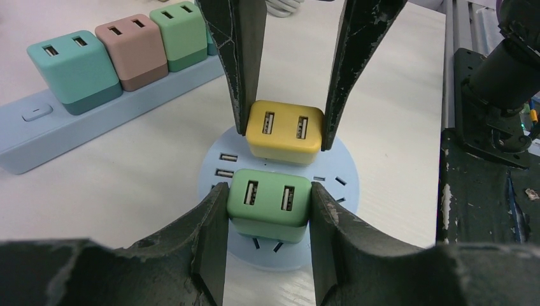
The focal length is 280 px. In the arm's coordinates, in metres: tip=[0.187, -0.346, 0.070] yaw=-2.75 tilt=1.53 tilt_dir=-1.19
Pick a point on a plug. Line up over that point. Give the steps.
Plug: at (284, 135)
Going straight down, the gripper lands at: (260, 232)
Offset right in the image ≈ 0.004 m
Offset up in the image ≈ 0.018 m
Image right, in the arm's axes = (cos(yaw), sin(yaw)) = (cos(-2.75), sin(-2.75)) = (-0.924, -0.382)
Image up, in the arm's axes = (-sin(yaw), cos(yaw)) = (0.382, -0.924)
Move = offset right * image right + offset up * image up = 0.004 * (-0.924, -0.382) + 0.018 * (0.382, -0.924) = (0.003, -0.018) m
Target = tip + move = (0.187, -0.346) + (0.003, -0.018) = (0.190, -0.364) m
Length of the move = sqrt(0.003^2 + (-0.018)^2) = 0.018 m
Lined up before the move (within 0.02 m)? 0.018 < 0.02, so yes
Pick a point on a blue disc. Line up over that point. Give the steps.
Blue disc: at (332, 169)
Going straight down, the gripper lands at: (260, 232)
Offset right in the image ≈ 0.047 m
Offset up in the image ≈ 0.032 m
Image right, in the arm's axes = (cos(yaw), sin(yaw)) = (cos(-2.75), sin(-2.75)) = (-0.924, -0.382)
Image up, in the arm's axes = (-sin(yaw), cos(yaw)) = (0.382, -0.924)
Move = offset right * image right + offset up * image up = 0.047 * (-0.924, -0.382) + 0.032 * (0.382, -0.924) = (-0.031, -0.048) m
Target = tip + move = (0.187, -0.346) + (-0.031, -0.048) = (0.156, -0.394) m
Length of the move = sqrt((-0.031)^2 + (-0.048)^2) = 0.057 m
Lined up before the move (within 0.02 m)? 0.057 >= 0.02, so no
